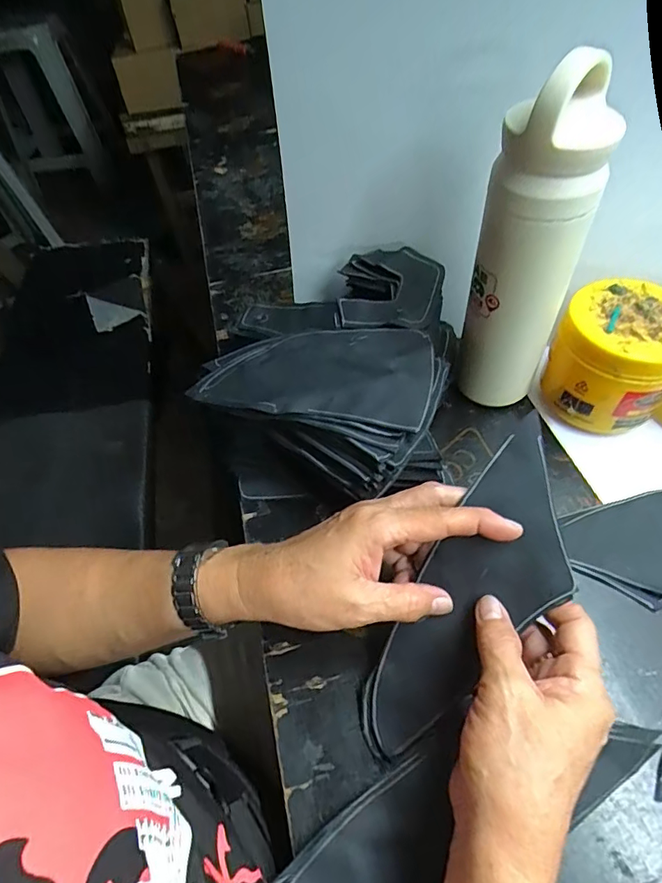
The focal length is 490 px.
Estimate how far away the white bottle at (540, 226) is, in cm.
33.8
